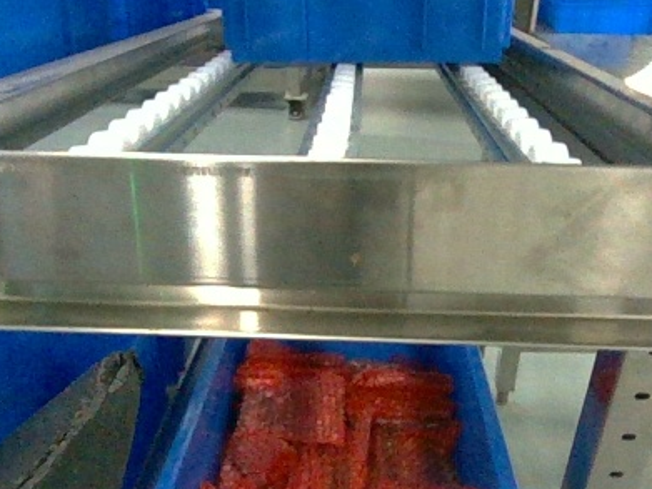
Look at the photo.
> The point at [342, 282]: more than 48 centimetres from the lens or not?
No
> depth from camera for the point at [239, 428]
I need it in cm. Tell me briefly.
The point at [239, 428] appears at a camera distance of 86.1 centimetres.
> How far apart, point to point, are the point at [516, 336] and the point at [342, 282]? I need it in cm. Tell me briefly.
The 3D distance between the point at [516, 336] and the point at [342, 282] comes to 9.3 centimetres.
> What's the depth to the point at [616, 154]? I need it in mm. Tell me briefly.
The point at [616, 154] lies at roughly 489 millimetres from the camera.
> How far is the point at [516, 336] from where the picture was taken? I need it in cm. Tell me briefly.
The camera is separated from the point at [516, 336] by 34.0 centimetres.
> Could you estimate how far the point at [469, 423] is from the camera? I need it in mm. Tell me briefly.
From the lens, the point at [469, 423] is about 821 millimetres away.
